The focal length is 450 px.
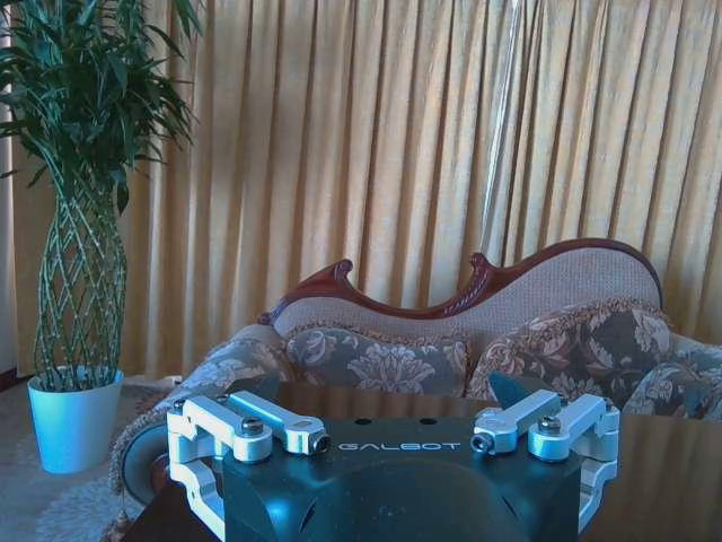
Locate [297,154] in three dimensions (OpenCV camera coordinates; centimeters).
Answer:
(-34.6, -64.8, 234.9)

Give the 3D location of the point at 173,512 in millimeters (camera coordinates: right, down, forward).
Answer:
(-172, 214, 401)

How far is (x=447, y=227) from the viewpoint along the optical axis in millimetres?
2367

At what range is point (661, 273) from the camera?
2416mm

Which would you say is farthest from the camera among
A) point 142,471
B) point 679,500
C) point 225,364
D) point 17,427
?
point 17,427

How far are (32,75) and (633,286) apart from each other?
7.764ft

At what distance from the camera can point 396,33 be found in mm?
2260

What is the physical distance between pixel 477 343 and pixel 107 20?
196.8 cm

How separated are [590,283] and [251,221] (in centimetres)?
167.8

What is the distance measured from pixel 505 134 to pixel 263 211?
1.35 metres

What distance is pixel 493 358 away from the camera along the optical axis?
1.63m

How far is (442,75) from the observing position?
228.5cm

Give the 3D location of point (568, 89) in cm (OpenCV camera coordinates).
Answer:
(108.1, -98.5, 232.5)

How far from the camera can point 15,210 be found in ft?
7.65

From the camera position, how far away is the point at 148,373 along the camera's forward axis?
2.50 meters

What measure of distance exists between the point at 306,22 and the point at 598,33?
151.5cm

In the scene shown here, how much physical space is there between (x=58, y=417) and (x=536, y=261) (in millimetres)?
1994

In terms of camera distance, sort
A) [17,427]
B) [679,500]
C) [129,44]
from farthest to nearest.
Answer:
1. [17,427]
2. [129,44]
3. [679,500]

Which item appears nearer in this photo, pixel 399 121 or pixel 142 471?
pixel 142 471

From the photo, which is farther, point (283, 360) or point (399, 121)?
point (399, 121)

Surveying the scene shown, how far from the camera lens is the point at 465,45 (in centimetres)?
226.5

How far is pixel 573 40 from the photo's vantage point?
2.29 m

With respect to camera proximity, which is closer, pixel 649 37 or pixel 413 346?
pixel 413 346
